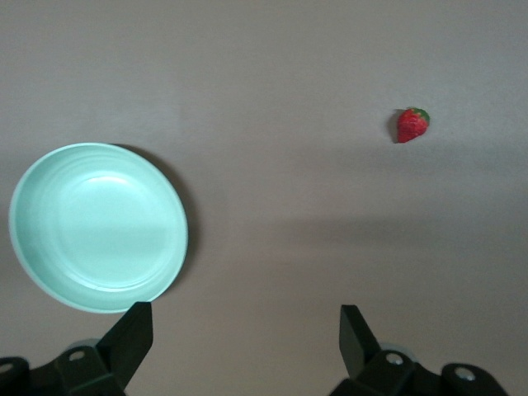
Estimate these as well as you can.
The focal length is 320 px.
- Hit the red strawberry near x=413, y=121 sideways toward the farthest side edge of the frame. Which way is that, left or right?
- Left
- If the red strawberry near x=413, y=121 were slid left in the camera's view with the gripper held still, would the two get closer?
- Yes
